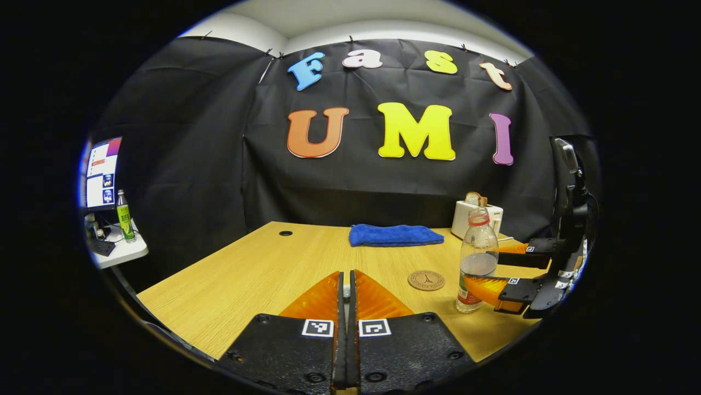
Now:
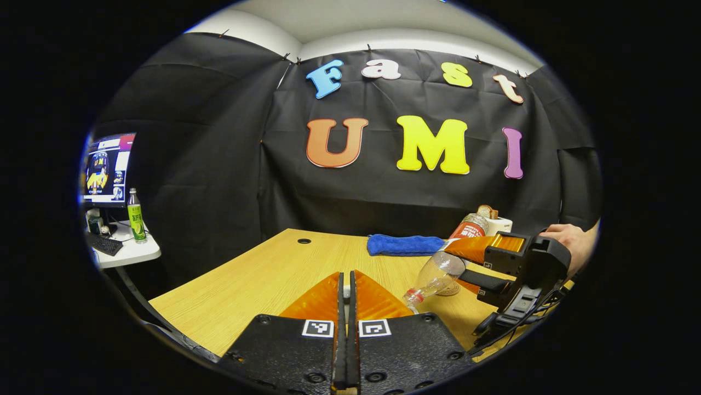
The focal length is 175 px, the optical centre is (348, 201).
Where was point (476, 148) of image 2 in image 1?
[462, 134]
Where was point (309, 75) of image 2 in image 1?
[290, 69]
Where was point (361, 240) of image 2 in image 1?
[343, 231]
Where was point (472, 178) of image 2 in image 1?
[458, 164]
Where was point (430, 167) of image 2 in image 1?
[414, 153]
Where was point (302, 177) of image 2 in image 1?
[283, 169]
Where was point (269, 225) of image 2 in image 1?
[254, 219]
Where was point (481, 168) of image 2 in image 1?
[468, 154]
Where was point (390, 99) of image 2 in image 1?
[371, 87]
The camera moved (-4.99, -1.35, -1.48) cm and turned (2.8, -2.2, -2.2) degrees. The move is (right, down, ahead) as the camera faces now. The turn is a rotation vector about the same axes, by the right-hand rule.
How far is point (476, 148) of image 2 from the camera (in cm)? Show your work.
Match in image 1: (462, 134)
Lens distortion: too large to triangulate
Depth by eye ~ 62.3 cm
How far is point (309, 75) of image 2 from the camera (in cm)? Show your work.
Match in image 1: (290, 69)
Lens distortion: too large to triangulate
Depth by eye ~ 85.6 cm
